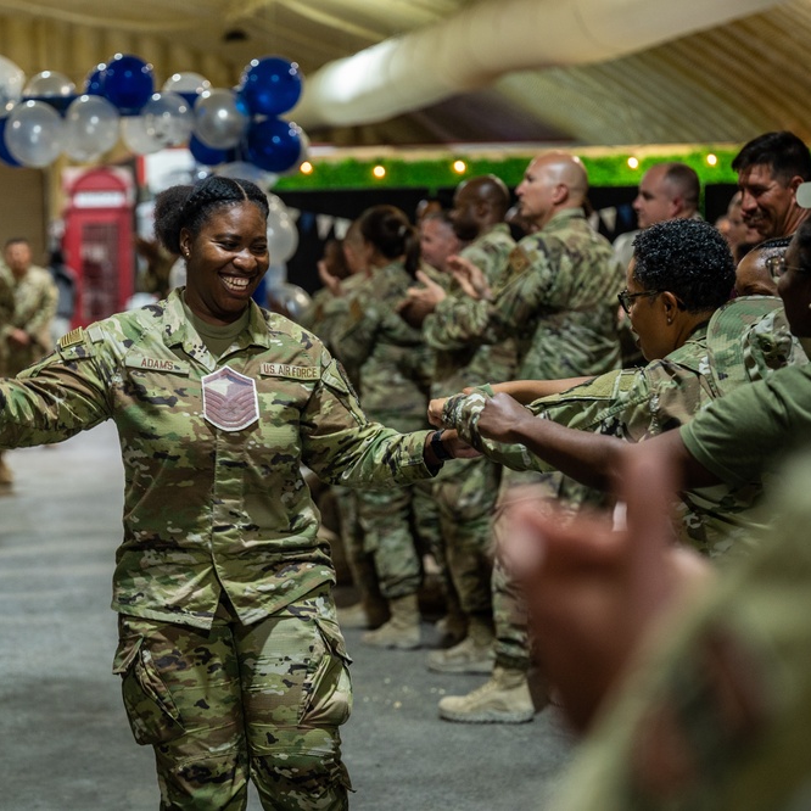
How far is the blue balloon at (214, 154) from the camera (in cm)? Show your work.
Edge pixels: (188, 143), (235, 160)
True size: about 32.9 cm
Size in the image = sqrt((235 - 188)^2 + (160 - 143)^2) = 50 px
Focal length: about 1320 px
Distance = focal length * true size / size in the image = 1320 * 32.9 / 50 = 868.6 cm
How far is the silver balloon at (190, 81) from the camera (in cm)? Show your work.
Edge pixels: (164, 83), (211, 83)
True size: about 31.5 cm
Size in the image = 211 - 164 = 47 px
Distance = focal length * true size / size in the image = 1320 * 31.5 / 47 = 884.7 cm
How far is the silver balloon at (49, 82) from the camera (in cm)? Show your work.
Edge pixels: (24, 88), (75, 87)
True size: about 35.8 cm
Size in the image = sqrt((75 - 24)^2 + (88 - 87)^2) = 51 px
Distance = focal length * true size / size in the image = 1320 * 35.8 / 51 = 926.6 cm
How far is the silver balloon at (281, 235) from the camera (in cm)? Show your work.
Edge pixels: (280, 212), (284, 263)
True size: about 35.6 cm
Size in the image = sqrt((284 - 280)^2 + (263 - 212)^2) = 51 px
Distance = focal length * true size / size in the image = 1320 * 35.6 / 51 = 921.4 cm
